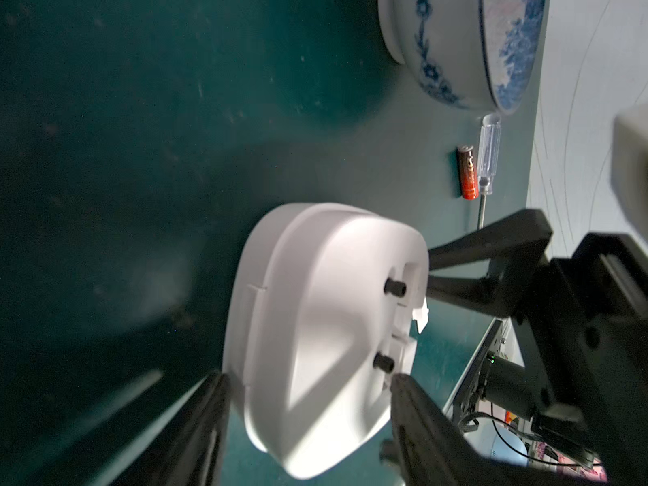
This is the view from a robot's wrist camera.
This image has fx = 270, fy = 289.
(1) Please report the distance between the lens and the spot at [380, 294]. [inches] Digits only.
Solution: 4.4
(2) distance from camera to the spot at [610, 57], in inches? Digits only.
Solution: 17.1
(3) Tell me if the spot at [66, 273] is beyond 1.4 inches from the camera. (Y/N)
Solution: Y
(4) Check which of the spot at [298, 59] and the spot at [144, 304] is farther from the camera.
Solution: spot at [298, 59]
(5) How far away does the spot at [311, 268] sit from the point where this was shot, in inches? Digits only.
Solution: 3.4
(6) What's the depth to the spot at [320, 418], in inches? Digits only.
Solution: 3.8
